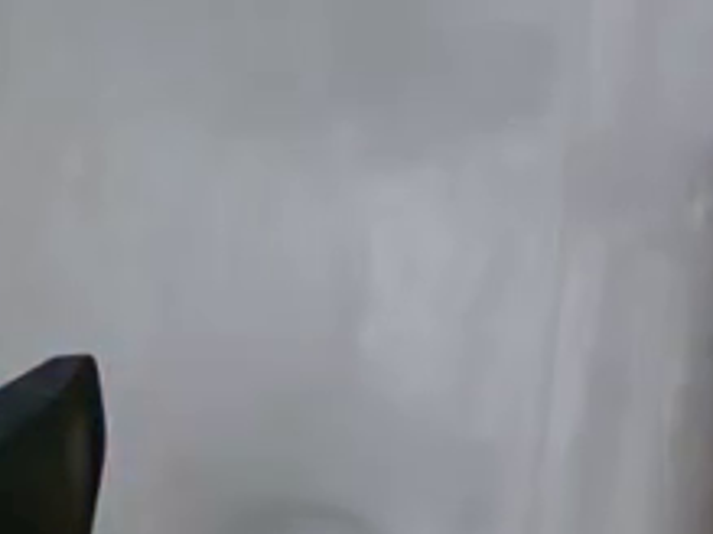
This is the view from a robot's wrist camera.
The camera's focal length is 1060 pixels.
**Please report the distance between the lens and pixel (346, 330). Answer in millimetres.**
326

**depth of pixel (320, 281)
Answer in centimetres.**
32.8

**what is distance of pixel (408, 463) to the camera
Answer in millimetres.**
320

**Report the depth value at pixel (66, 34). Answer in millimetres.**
336

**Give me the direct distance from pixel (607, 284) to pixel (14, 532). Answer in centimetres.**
26.8

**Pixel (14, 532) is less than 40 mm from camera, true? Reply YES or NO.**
NO

